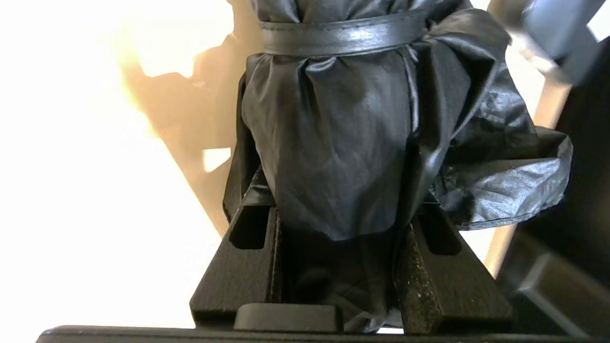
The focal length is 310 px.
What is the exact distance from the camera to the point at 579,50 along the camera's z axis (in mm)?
175

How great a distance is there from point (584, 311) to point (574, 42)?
605 mm

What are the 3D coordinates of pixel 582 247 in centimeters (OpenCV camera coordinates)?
(32.2, 8.6, 36.0)

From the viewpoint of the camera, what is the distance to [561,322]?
580 mm

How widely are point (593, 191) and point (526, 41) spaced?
254mm

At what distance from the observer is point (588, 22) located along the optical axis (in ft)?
0.546

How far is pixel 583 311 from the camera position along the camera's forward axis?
55.2 cm

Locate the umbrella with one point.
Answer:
(333, 142)

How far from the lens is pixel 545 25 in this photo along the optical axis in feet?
0.517

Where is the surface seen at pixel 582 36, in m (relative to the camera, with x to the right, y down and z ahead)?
(0.152, -0.076, 0.170)

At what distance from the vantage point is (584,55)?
179mm

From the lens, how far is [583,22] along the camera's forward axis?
16.5 centimetres

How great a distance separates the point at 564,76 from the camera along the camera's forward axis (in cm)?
18.5
